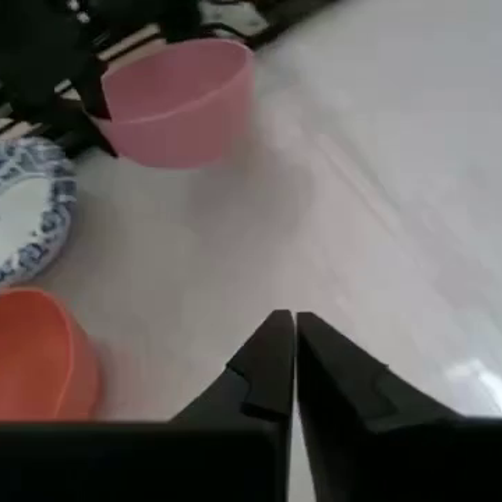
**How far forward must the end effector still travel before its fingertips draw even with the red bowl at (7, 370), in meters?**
0.238 m

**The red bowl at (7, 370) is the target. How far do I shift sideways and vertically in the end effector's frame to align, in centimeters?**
Left 22.1 cm and down 17.6 cm

